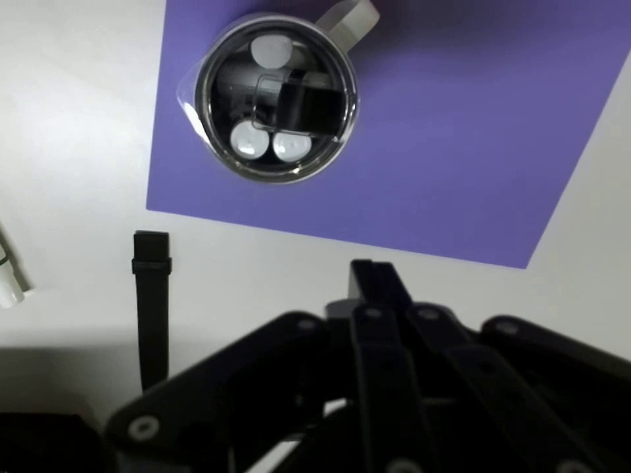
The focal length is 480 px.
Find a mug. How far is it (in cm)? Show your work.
Position in the image: (277, 100)
Endpoints: (200, 65), (359, 101)
Size in the image = √((359 - 200)² + (101 - 65)²) = 163 px
Real size ≈ 8.3 cm
Distance = focal length × real size / size in the image = 480 × 8.3 / 163 = 24.4 cm
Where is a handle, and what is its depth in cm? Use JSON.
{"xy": [347, 22], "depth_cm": 24.9}
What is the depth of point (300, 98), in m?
0.250
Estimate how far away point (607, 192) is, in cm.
40.2
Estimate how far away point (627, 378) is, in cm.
10.1
